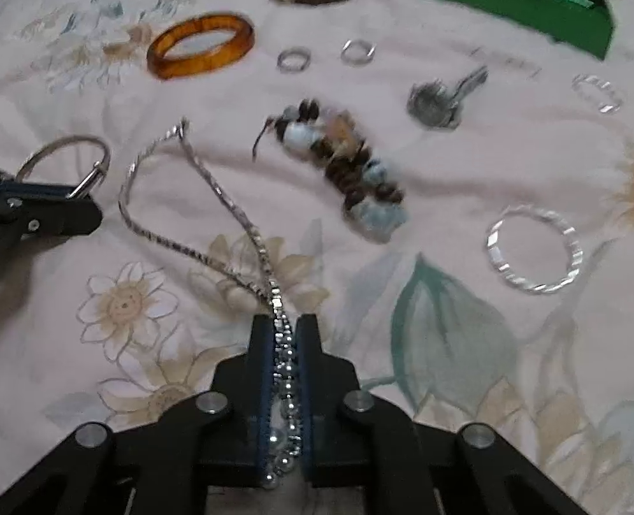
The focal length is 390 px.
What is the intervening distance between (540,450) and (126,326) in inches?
5.48

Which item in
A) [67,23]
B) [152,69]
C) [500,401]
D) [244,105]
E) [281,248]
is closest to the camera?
[500,401]

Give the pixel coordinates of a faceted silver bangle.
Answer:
(532, 248)

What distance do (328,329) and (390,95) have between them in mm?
129

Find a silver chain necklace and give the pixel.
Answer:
(189, 201)

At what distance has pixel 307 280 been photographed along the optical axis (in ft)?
0.429

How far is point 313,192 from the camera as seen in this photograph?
0.501 feet

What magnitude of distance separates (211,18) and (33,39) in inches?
8.51

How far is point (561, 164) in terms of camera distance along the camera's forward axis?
154 millimetres

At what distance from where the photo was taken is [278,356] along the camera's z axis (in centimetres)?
10.9

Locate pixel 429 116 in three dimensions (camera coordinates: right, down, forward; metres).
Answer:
(0.055, -0.067, 0.176)

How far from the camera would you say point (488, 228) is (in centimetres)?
14.0

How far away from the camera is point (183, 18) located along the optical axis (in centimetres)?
25.8

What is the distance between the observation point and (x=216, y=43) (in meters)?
0.226

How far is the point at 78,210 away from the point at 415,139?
0.151 meters

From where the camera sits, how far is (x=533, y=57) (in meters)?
0.215

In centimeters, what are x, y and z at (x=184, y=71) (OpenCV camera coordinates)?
(-7.9, -11.1, 20.6)

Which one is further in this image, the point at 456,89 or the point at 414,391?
the point at 456,89

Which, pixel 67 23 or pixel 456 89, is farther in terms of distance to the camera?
pixel 67 23
